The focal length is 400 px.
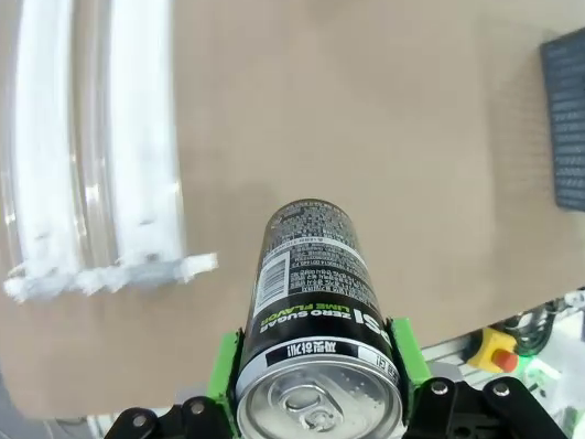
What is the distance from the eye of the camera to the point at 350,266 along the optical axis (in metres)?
0.148

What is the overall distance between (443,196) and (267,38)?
29.4cm

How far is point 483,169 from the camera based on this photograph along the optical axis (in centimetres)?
50.7

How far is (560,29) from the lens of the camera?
532 millimetres

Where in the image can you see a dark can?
(312, 292)

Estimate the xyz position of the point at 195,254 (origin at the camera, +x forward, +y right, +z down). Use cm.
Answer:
(42.5, -10.5, 3.8)

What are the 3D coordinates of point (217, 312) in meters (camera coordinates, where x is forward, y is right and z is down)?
(0.437, -0.084, 0.104)

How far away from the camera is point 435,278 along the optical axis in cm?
50.2

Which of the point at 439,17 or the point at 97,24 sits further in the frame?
the point at 439,17

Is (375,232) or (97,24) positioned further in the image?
(375,232)

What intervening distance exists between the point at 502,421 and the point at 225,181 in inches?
14.80

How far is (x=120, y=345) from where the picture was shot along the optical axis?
413 mm

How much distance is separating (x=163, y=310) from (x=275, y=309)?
0.333 meters

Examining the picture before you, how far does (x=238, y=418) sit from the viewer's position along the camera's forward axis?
0.350 ft

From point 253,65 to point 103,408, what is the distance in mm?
442

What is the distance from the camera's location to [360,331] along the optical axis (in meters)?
0.114

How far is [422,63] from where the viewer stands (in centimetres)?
47.1

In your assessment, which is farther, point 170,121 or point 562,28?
point 562,28
